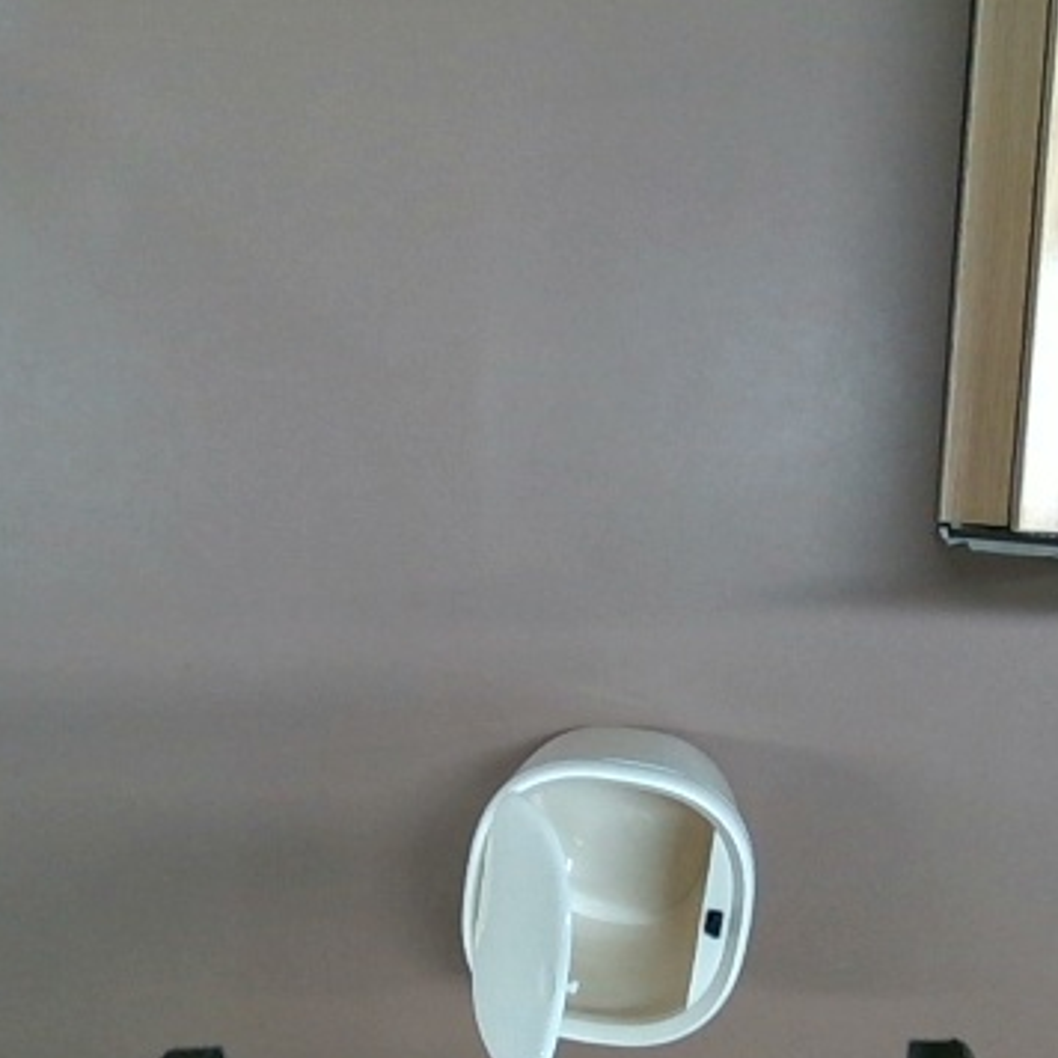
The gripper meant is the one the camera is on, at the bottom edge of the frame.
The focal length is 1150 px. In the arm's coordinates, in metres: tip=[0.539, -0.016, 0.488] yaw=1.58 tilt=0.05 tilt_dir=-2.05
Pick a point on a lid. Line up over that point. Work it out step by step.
Lid: pixel (524, 934)
Spot straight below the gripper: (678, 642)
Offset right in the image ≈ -0.067 m
Offset up in the image ≈ -0.113 m
Image right, in the arm's axes = (cos(yaw), sin(yaw)) = (cos(1.58), sin(1.58)) = (-0.009, 1.000)
Image up, in the arm's axes = (-sin(yaw), cos(yaw)) = (-1.000, -0.009)
Move = offset right * image right + offset up * image up = -0.067 * (-0.009, 1.000) + (-0.113) * (-1.000, -0.009) = (0.114, -0.066) m
New position = tip + move = (0.539, -0.016) + (0.114, -0.066) = (0.653, -0.082) m
Distance to move = sqrt(0.114^2 + (-0.066)^2) = 0.132 m
Lined up before the move (within 0.02 m)? 0.132 >= 0.02, so no
